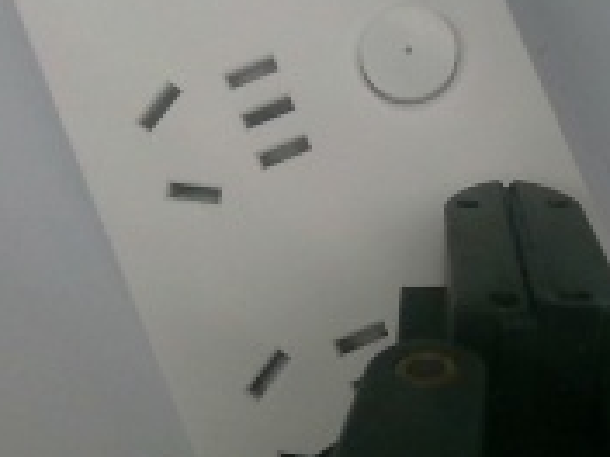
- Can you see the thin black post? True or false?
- false
